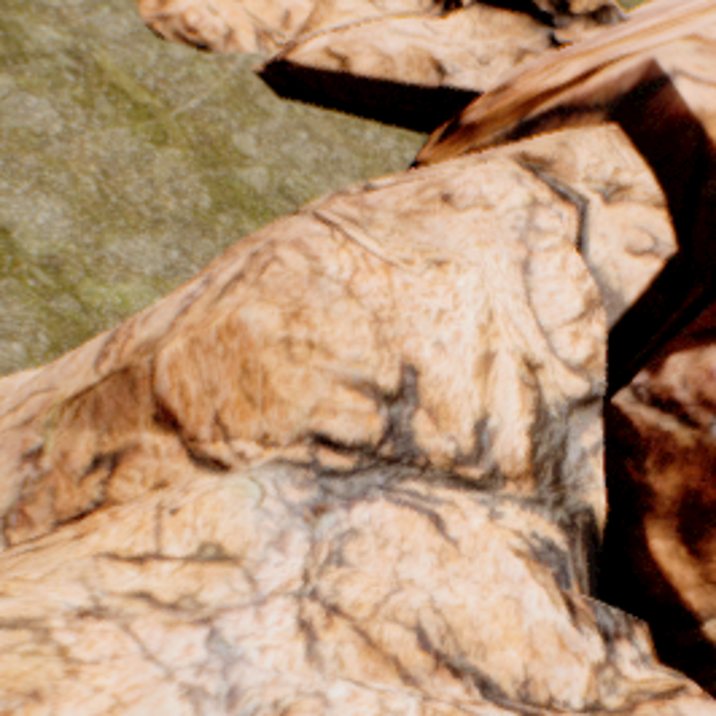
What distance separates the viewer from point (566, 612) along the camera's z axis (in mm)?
5806

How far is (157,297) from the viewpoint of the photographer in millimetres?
10849

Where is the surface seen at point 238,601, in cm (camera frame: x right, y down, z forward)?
(-73, 156, 540)

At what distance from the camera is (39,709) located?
425 cm

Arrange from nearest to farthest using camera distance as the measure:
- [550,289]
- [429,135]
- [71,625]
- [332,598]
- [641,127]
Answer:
[71,625], [332,598], [550,289], [641,127], [429,135]

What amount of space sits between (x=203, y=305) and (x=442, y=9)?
947 cm

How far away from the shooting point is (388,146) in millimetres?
13421

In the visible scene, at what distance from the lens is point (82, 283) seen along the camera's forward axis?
10.8m

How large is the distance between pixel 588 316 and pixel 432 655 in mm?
3723

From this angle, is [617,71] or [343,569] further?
[617,71]

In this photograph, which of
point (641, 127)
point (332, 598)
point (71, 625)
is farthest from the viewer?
point (641, 127)

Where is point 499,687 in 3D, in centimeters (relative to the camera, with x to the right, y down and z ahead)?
(92, 215, 527)

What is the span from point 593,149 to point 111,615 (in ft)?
24.0

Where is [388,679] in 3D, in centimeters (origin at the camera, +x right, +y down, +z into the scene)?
(20, 198, 505)

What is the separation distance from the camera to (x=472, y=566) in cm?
597

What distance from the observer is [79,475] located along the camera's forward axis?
23.8 ft

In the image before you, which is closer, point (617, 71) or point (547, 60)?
point (617, 71)

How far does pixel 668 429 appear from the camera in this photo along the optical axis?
6.52 meters

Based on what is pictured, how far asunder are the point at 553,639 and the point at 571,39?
11097mm

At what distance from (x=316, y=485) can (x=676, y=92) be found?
6.27 m

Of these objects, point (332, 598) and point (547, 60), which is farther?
point (547, 60)

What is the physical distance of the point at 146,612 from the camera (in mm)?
5195

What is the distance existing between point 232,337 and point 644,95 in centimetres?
598
